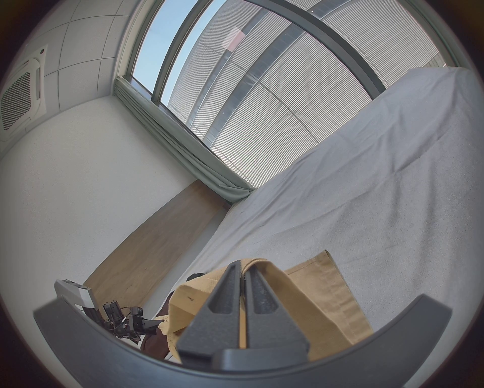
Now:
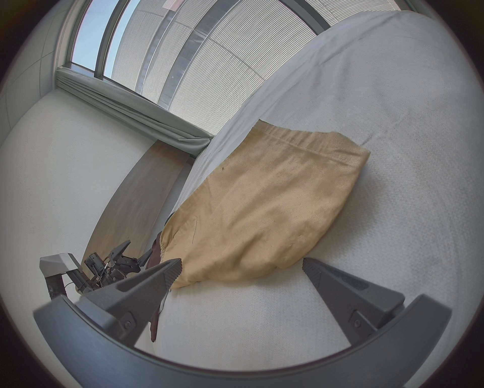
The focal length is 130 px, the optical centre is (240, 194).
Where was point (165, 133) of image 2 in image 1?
[207, 175]
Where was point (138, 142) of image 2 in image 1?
[179, 176]
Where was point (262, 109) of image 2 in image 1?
[318, 202]
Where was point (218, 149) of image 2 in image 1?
[259, 221]
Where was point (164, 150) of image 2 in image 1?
[202, 191]
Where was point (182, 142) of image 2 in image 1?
[222, 188]
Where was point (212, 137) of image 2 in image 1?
[252, 190]
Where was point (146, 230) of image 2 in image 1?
[165, 267]
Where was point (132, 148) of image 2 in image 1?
[172, 180]
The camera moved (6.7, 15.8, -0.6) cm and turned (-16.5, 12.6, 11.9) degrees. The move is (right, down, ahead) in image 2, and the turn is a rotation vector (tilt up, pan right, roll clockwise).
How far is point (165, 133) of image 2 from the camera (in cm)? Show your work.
Same point in image 1: (207, 175)
Lens distortion: too large to triangulate
Depth by eye ≈ 105.0 cm
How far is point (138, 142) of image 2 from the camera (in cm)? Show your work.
Same point in image 1: (179, 176)
Lens distortion: too large to triangulate
Depth by eye ≈ 104.1 cm
